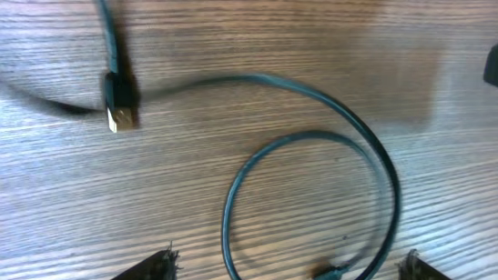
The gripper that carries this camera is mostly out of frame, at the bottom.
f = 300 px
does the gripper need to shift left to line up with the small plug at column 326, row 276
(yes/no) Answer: no
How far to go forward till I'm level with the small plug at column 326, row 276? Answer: roughly 10.4 centimeters
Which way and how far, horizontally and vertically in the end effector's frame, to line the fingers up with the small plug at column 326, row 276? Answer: right 2.8 centimeters, down 11.5 centimeters
